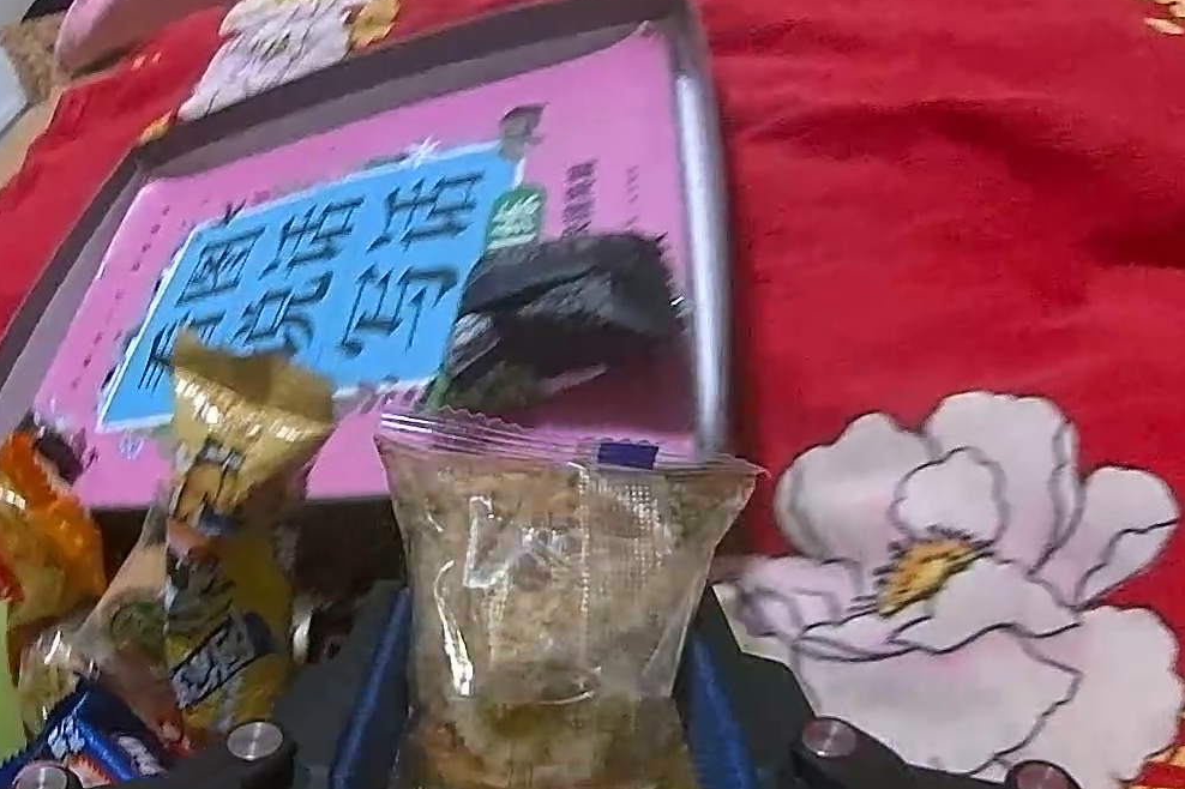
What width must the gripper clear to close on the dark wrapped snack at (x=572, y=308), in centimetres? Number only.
3.8
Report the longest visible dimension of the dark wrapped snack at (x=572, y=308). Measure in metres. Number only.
0.057
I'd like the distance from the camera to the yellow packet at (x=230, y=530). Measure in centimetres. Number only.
12.8
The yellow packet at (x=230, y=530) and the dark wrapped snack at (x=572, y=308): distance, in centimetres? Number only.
8.6
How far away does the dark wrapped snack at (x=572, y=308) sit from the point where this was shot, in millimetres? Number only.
163
